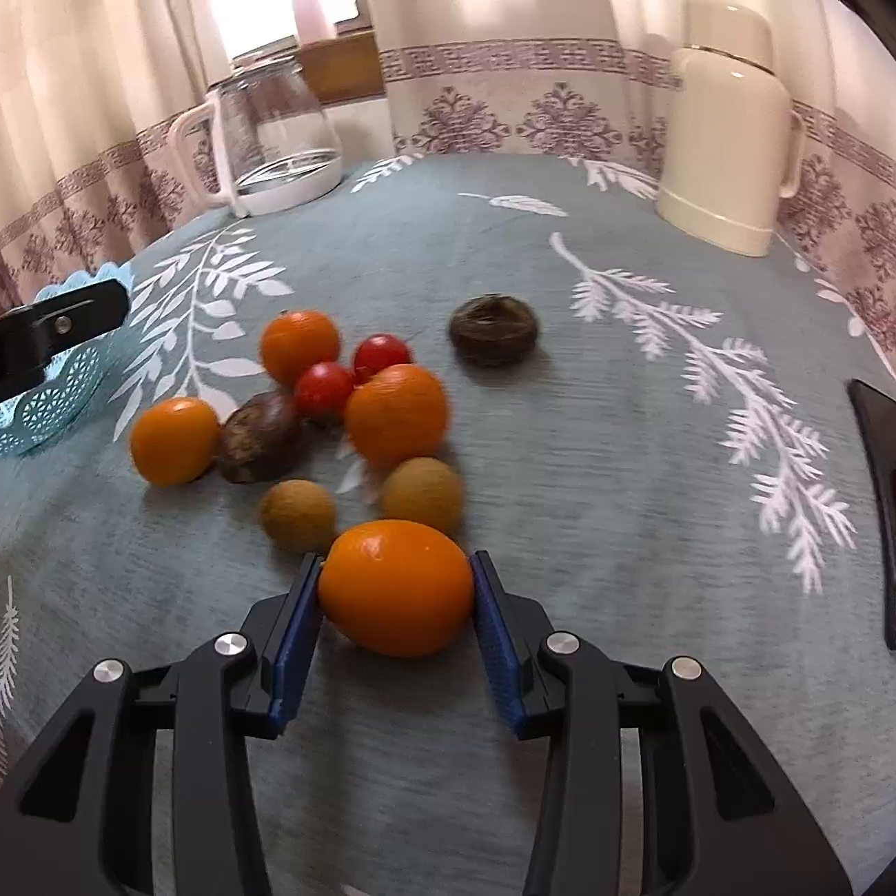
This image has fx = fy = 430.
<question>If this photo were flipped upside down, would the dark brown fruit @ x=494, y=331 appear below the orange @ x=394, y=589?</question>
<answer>yes</answer>
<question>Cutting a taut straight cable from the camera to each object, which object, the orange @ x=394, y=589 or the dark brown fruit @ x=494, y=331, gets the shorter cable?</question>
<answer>the orange</answer>
